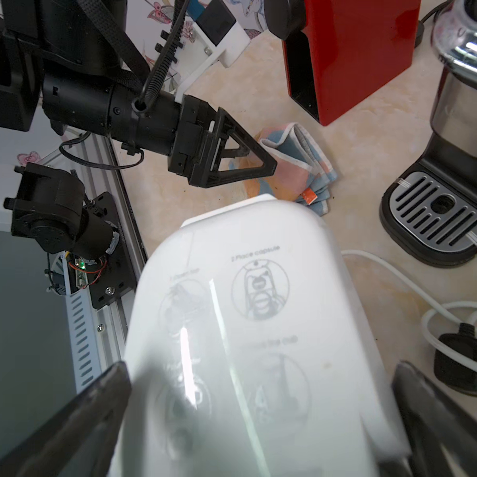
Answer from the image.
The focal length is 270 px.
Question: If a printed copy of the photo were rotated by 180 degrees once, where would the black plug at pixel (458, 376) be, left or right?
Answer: left

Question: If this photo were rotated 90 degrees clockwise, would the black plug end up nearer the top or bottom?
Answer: bottom

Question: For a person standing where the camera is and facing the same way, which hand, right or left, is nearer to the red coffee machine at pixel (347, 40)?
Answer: right

